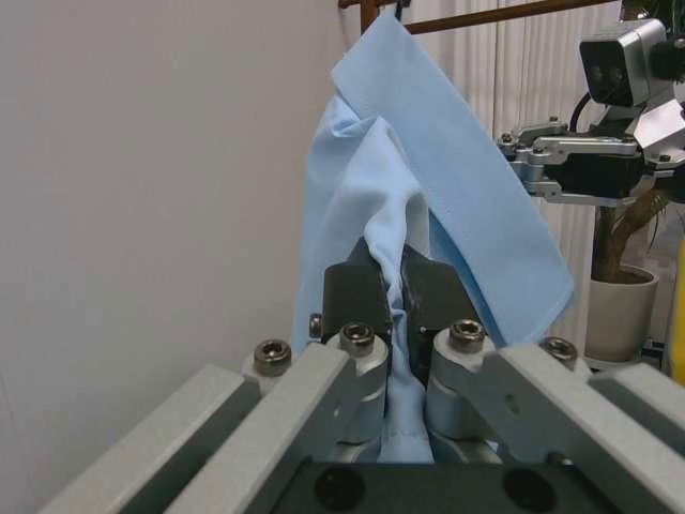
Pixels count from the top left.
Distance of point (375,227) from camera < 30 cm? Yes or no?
yes
